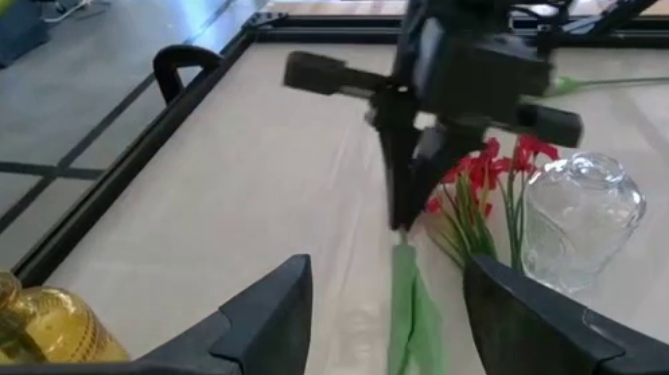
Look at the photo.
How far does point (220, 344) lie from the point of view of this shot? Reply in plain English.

63 millimeters or so.

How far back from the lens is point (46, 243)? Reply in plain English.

About 389 millimeters from the camera.

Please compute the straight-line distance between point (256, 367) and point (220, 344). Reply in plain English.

I get 6 millimeters.

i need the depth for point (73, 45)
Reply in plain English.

About 2937 millimeters.

